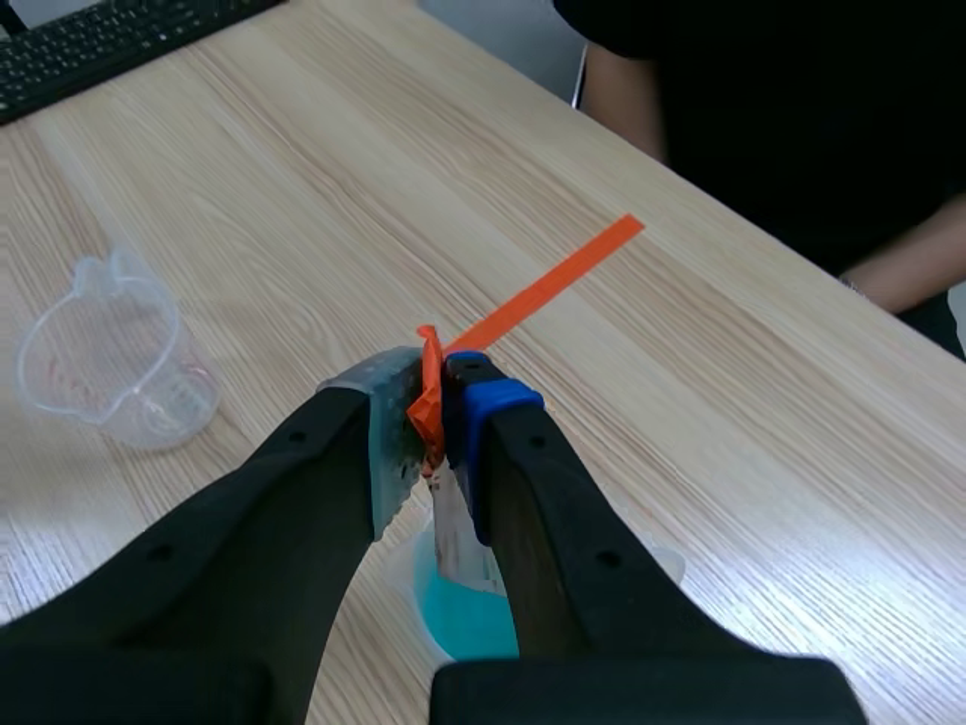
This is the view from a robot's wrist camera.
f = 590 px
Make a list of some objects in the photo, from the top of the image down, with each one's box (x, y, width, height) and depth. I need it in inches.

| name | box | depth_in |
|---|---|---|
| black keyboard | [0, 0, 285, 125] | 23.9 |
| orange tape strip | [408, 214, 237, 263] | 4.6 |
| clear plastic measuring cup | [17, 249, 202, 200] | 16.1 |

